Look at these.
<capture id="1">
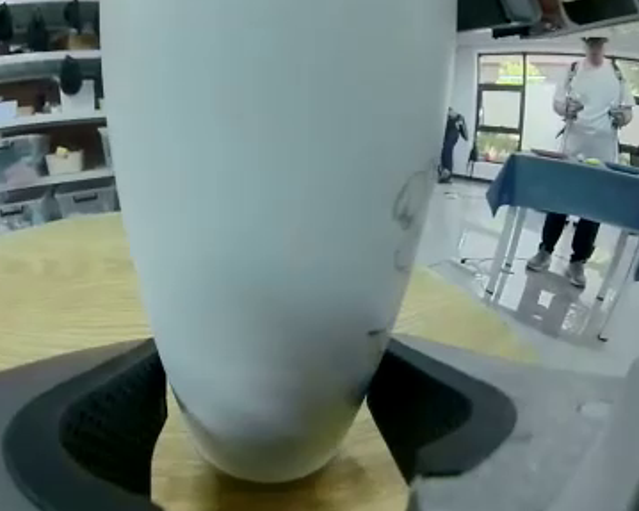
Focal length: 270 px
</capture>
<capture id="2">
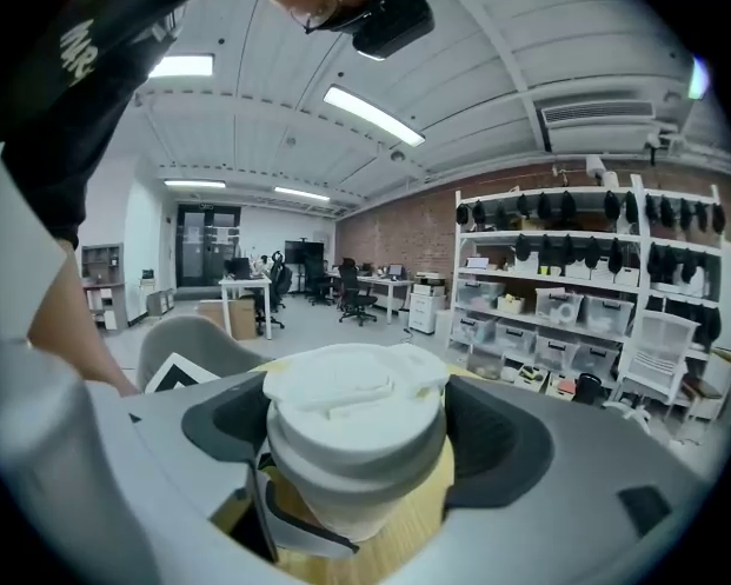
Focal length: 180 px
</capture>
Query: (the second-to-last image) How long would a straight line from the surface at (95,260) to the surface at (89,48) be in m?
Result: 2.03 m
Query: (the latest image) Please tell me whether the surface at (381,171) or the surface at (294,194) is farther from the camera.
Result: the surface at (294,194)
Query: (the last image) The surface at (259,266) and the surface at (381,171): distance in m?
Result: 3.33 m
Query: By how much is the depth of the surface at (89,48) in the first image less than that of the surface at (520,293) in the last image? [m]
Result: 0.75 m
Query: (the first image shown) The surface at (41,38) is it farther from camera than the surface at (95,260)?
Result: yes
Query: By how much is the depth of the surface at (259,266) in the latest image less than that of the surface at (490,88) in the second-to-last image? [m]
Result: 0.87 m
